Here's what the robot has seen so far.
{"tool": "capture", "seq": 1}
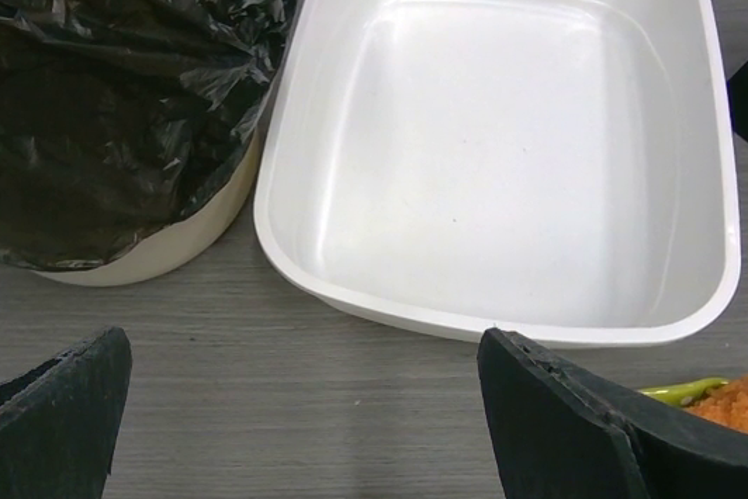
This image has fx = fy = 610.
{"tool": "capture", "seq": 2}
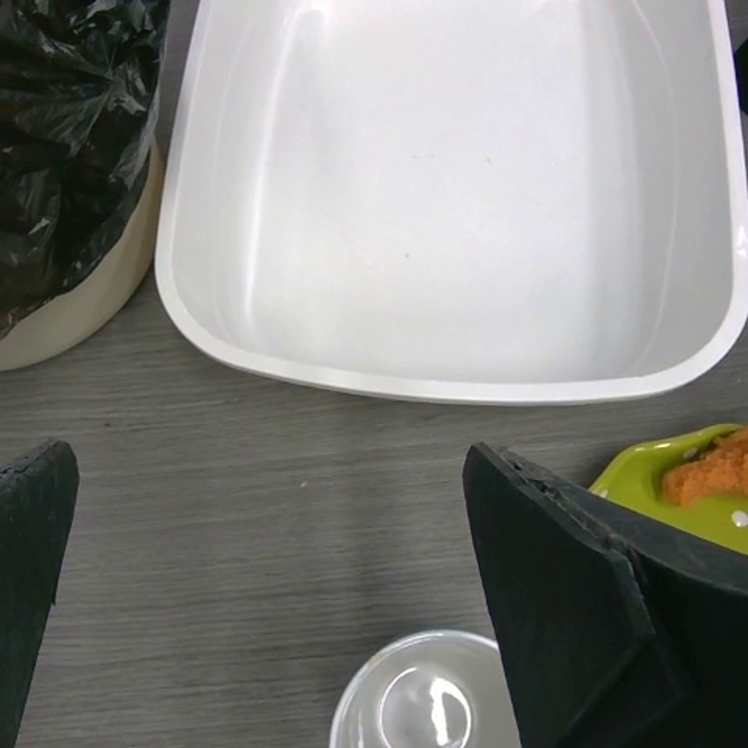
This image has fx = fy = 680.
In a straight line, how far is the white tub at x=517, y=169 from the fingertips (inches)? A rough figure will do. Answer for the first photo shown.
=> 14 in
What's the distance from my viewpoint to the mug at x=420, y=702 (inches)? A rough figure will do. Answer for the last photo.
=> 12 in
